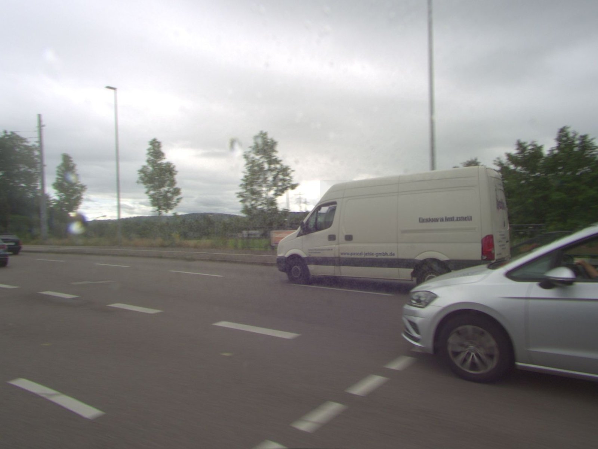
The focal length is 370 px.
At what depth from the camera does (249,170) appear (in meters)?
21.5

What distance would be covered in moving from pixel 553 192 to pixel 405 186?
3167 centimetres

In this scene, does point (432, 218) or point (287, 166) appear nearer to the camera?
point (432, 218)

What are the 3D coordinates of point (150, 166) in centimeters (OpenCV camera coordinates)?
(-1149, -430, 2850)

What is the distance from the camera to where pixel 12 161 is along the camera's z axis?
4721 cm

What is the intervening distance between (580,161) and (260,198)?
2839 centimetres

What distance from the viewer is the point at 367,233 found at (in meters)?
8.56

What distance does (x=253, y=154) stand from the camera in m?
22.7

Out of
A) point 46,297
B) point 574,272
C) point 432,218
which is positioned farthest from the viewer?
point 46,297

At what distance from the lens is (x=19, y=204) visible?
43828 millimetres

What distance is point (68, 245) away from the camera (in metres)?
30.8

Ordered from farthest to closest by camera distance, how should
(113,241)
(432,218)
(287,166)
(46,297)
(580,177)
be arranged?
(580,177) → (113,241) → (287,166) → (46,297) → (432,218)

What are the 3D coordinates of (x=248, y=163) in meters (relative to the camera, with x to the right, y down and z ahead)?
(-2.92, -3.40, 21.44)

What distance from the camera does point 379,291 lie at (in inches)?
342

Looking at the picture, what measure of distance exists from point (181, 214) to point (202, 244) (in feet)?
21.5

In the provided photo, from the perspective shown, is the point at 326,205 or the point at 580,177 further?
the point at 580,177

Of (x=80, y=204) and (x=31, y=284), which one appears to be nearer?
(x=31, y=284)

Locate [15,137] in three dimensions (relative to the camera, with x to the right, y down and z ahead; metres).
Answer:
(-36.20, -10.73, 47.13)

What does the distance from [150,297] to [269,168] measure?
14.4 meters

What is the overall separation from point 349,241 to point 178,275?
19.9 ft

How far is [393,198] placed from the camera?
8.25 meters

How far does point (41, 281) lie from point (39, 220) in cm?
3714

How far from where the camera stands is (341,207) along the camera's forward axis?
1007 centimetres
